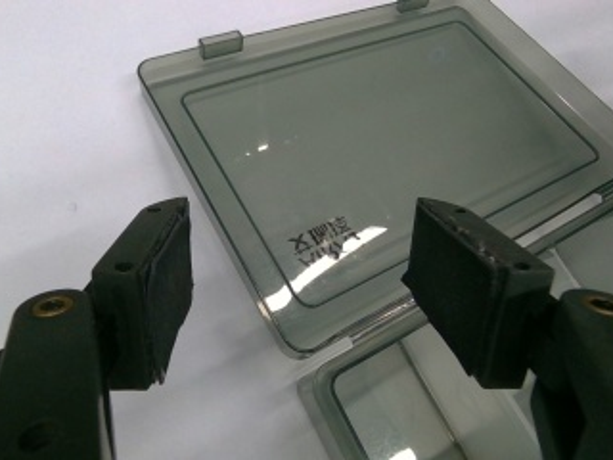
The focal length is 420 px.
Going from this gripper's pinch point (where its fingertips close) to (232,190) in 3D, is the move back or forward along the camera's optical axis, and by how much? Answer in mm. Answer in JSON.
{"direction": "forward", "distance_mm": 58}

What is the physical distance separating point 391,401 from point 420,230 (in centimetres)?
8.4

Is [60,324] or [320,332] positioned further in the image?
[320,332]

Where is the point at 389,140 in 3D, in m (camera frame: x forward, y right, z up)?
(0.200, 0.039, 0.042)

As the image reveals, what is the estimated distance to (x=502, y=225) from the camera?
0.19 m

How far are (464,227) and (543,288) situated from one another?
20mm

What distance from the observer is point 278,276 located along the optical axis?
15.4 centimetres

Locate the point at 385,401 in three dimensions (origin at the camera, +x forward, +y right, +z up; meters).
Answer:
(0.157, 0.029, -0.064)

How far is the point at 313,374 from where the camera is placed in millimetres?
151

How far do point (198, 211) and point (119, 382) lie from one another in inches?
3.84

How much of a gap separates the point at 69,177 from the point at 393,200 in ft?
0.44

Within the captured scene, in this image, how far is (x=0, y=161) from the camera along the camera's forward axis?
5.82 inches

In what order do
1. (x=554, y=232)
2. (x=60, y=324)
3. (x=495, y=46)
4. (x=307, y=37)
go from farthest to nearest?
(x=495, y=46) > (x=307, y=37) > (x=554, y=232) > (x=60, y=324)

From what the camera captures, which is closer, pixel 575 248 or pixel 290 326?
pixel 290 326

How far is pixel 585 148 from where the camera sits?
0.712ft

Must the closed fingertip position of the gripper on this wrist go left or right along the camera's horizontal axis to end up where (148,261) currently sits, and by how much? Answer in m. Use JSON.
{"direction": "left", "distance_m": 0.025}

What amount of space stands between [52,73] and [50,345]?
15.3 centimetres

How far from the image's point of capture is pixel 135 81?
177 mm

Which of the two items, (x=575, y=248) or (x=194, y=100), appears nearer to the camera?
(x=194, y=100)

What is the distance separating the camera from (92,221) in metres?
0.15

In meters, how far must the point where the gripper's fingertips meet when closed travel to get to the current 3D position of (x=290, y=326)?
0.06

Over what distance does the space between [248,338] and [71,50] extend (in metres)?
0.14

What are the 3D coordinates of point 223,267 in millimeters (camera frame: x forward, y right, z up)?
(159, -32, -14)

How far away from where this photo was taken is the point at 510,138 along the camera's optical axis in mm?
221

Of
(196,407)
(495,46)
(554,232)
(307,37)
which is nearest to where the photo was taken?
(196,407)

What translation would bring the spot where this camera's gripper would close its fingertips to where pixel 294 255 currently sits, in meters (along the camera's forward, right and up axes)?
(0.051, -0.001, -0.014)

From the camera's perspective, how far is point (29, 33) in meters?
0.17
